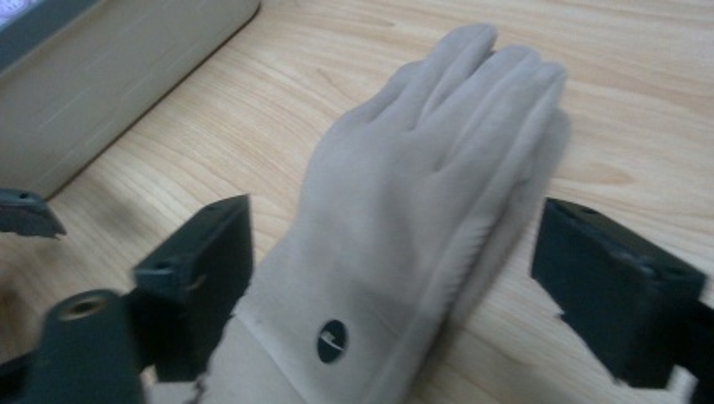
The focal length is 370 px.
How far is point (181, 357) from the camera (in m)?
0.07
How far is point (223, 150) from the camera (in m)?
0.23
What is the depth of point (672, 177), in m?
0.16
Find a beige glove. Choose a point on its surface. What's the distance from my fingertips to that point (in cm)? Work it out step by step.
Where the fingertips would meet: pixel (385, 223), depth ≈ 11.2 cm
Beige glove: pixel (431, 164), depth ≈ 15.0 cm
Ahead = object depth - fingertip depth = 15.0 - 11.2 = 3.8 cm
Right of the fingertips ≈ 2.2 cm
Down from the fingertips ≈ -2.2 cm
Distance = √(ahead² + right² + down²) = √(3.8² + 2.2² + (-2.2)²) = 4.9 cm
